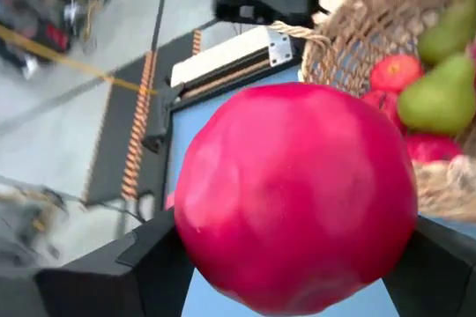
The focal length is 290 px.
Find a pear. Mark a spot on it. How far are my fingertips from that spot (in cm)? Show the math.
Where the fingertips would meet: pixel (280, 211), depth ≈ 11.0 cm
Pear: pixel (437, 106), depth ≈ 31.5 cm
Ahead = object depth − fingertip depth = 31.5 − 11.0 = 20.5 cm
Right of the fingertips ≈ 19.4 cm
Down from the fingertips ≈ -8.0 cm
Distance = √(ahead² + right² + down²) = √(20.5² + 19.4² + (-8.0)²) = 29.3 cm
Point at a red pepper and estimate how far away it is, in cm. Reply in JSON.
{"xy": [396, 71], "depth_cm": 40.6}
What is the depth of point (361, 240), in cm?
6.2
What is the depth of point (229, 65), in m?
0.685
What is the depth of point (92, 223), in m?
2.022
